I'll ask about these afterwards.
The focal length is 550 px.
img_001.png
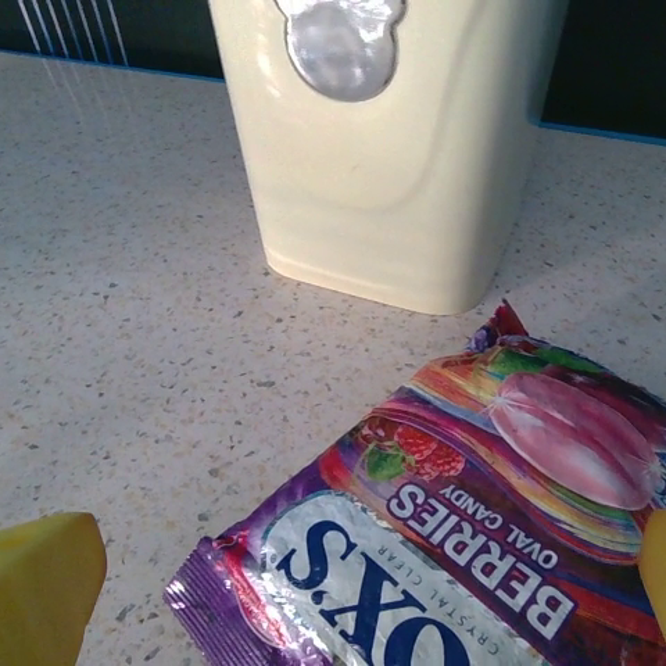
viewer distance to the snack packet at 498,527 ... 145mm
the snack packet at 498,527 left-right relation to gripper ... right
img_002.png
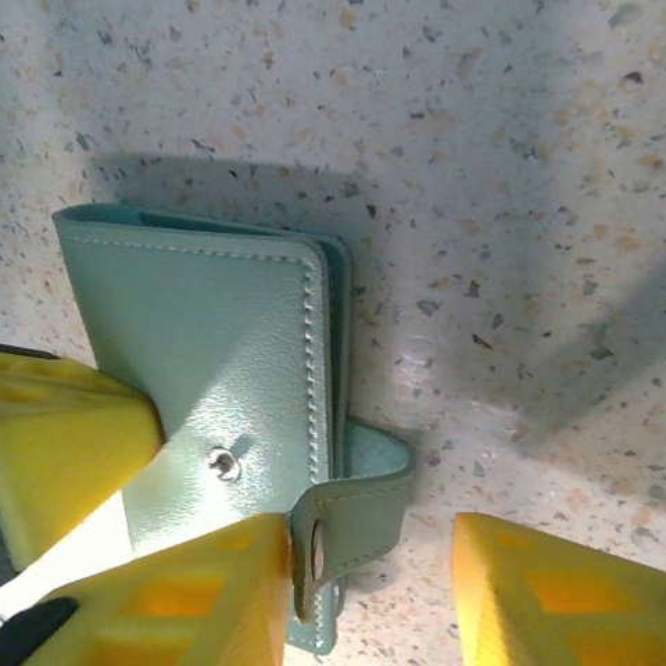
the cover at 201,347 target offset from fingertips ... 36mm to the left / 19mm up / 34mm forward
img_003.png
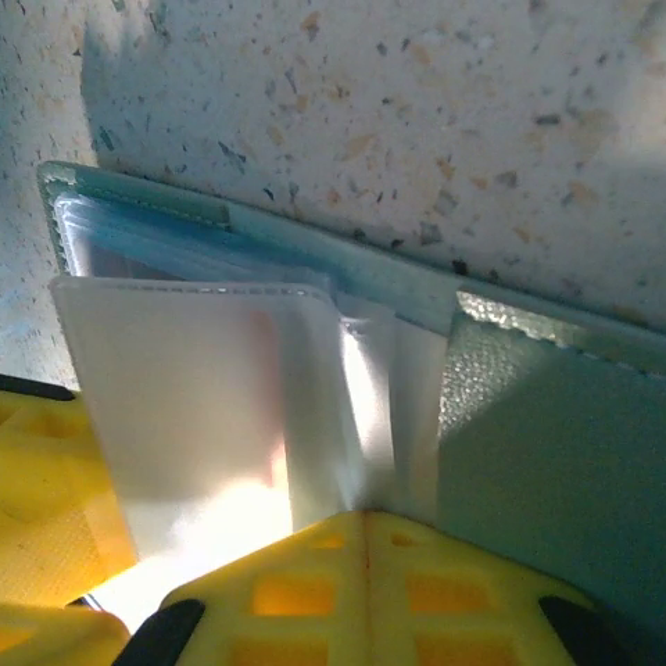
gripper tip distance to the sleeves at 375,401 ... 30mm
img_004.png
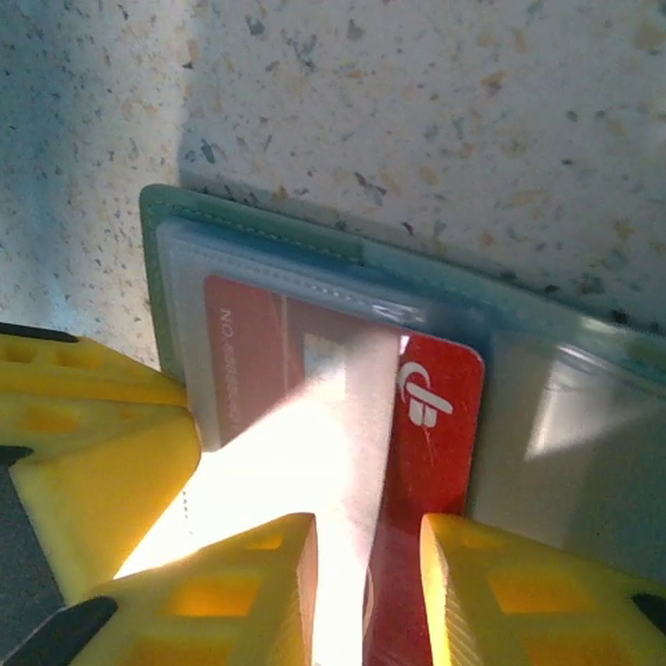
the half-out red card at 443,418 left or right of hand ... right
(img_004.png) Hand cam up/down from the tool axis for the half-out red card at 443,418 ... up
